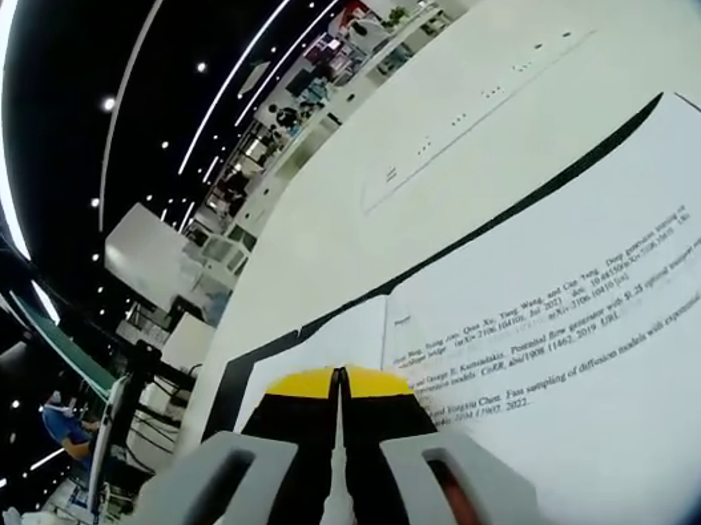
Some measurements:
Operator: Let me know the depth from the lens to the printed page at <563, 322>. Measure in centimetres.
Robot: 7.5 cm
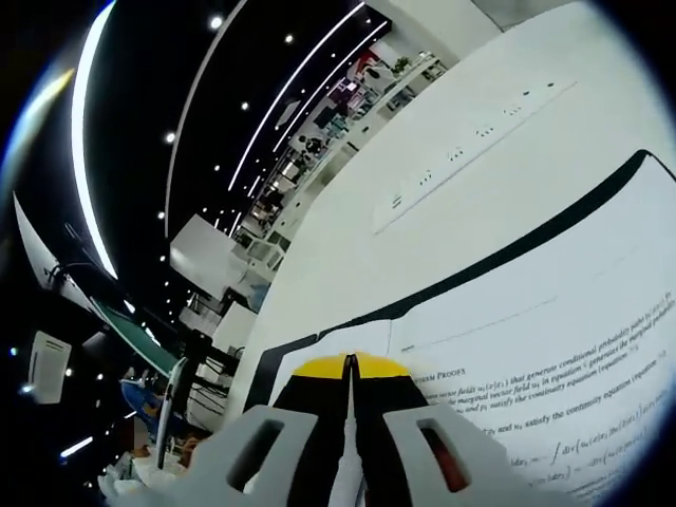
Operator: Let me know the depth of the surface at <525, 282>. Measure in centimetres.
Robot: 7.1 cm
